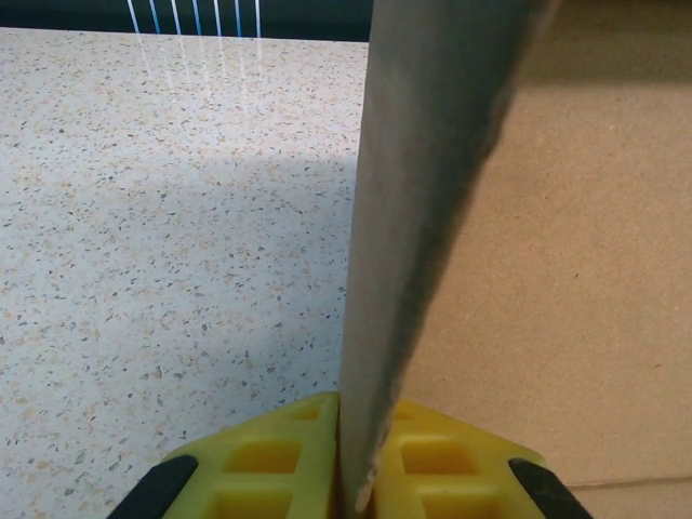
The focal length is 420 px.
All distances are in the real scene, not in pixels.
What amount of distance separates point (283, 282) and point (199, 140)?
13.3 centimetres

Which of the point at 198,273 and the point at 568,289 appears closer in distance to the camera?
the point at 568,289

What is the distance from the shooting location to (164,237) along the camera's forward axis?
9.34 inches

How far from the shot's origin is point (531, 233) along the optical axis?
10.9 centimetres

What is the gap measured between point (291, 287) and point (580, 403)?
0.469 ft

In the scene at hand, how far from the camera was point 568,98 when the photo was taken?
0.094 m

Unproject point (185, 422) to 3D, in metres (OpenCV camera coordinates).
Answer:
(-0.069, 0.070, 0.179)

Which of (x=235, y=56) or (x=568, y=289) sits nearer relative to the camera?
(x=568, y=289)

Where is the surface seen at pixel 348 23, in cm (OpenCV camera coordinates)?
(0.3, -23.1, 41.1)

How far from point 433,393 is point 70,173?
0.256 m

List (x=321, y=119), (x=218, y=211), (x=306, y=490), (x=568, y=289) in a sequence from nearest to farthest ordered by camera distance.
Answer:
1. (x=306, y=490)
2. (x=568, y=289)
3. (x=218, y=211)
4. (x=321, y=119)

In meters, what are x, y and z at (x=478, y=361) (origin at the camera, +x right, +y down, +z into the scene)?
(0.039, 0.030, 0.122)

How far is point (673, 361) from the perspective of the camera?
0.439 ft

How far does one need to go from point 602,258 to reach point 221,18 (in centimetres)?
40.0

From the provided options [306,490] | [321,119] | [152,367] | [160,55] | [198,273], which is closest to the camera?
[306,490]

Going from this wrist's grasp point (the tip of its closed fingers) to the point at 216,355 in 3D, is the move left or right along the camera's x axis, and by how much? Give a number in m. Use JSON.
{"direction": "left", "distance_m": 0.062}

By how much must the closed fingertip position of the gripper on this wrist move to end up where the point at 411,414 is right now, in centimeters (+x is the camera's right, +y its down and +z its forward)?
(1.1, -0.5, -1.6)

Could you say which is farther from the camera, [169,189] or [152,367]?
[169,189]

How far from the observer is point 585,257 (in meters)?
0.114

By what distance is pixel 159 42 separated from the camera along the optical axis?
14.27 inches

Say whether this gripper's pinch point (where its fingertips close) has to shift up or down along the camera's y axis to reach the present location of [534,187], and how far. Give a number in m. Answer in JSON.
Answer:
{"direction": "up", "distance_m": 0.052}

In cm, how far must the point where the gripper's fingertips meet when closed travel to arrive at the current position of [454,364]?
4.1

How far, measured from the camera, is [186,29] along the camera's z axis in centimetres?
39.0

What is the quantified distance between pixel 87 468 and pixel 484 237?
0.569ft

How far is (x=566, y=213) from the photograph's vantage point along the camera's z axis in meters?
0.108

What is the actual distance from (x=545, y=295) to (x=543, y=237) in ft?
0.059

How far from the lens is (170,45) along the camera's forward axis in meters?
0.362
